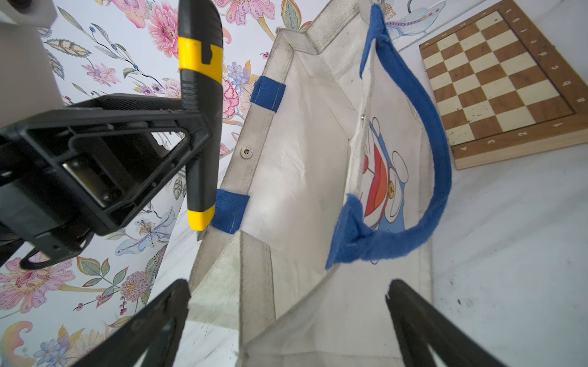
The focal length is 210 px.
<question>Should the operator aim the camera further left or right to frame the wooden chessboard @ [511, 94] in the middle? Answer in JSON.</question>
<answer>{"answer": "right"}</answer>
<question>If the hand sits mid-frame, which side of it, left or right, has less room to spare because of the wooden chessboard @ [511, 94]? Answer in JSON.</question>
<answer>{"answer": "right"}</answer>
